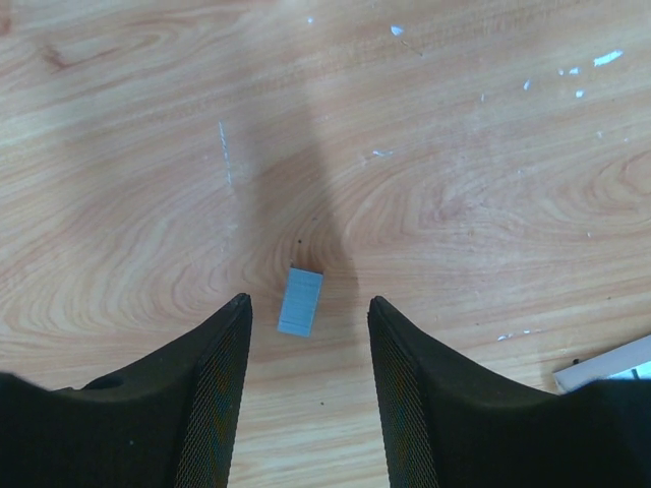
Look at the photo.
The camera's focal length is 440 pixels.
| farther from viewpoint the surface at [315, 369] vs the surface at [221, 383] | surface at [315, 369] |
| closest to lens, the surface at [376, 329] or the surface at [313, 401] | surface at [376, 329] |
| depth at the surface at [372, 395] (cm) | 18.1 |
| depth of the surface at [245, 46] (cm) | 14.7 |
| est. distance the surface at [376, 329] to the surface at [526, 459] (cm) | 8.0 |
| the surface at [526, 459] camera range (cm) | 4.6 |
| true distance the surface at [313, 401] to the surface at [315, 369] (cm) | 1.5 |
